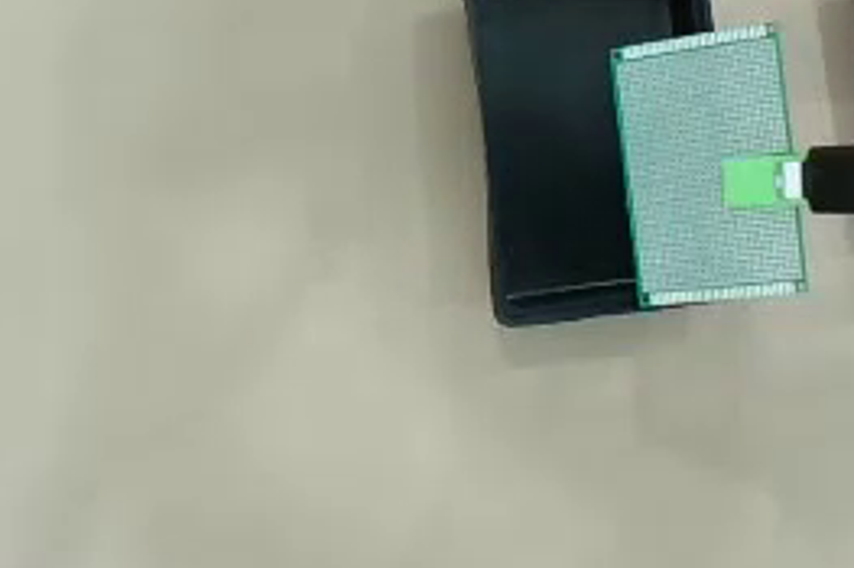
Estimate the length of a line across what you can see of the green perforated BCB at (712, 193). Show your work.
Real size ≈ 11.9 cm
Endpoints: (694, 36), (725, 300)
Size in the image = sqrt((725 - 694)^2 + (300 - 36)^2) = 266 px
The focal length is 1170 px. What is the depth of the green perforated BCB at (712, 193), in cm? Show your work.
Distance from the camera = focal length * real size / size in the image = 1170 * 11.9 / 266 = 52.3 cm
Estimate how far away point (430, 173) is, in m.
0.613
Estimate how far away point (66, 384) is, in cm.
56.7
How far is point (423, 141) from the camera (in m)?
0.611
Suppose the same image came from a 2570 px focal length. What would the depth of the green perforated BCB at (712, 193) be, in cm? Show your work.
Distance from the camera = focal length * real size / size in the image = 2570 * 11.9 / 266 = 115.0 cm
